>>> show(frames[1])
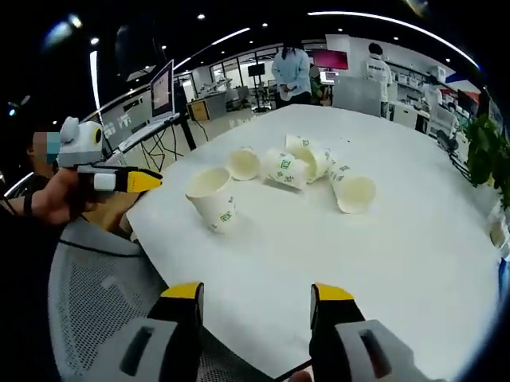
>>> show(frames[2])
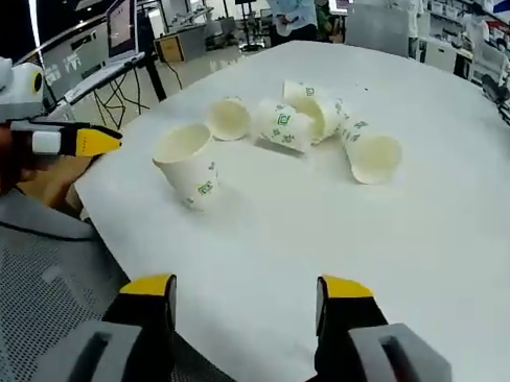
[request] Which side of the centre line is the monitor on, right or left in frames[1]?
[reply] Left.
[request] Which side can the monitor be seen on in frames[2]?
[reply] Left.
